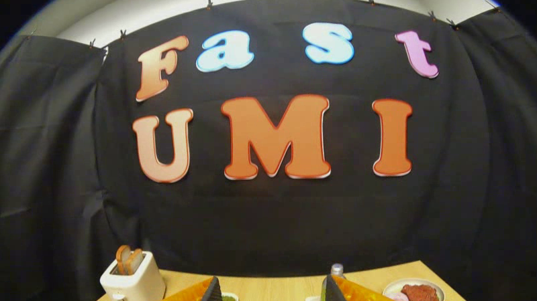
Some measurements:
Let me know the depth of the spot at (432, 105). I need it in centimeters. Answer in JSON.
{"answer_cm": 67.3}
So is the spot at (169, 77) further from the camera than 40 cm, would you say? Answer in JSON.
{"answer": true}
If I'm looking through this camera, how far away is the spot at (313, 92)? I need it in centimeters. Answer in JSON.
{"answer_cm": 72.0}
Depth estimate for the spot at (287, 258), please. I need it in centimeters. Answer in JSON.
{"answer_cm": 73.6}
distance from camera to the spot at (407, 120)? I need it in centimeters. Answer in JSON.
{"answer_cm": 68.7}
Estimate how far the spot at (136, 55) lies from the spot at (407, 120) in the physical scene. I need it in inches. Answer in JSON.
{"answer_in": 47.2}
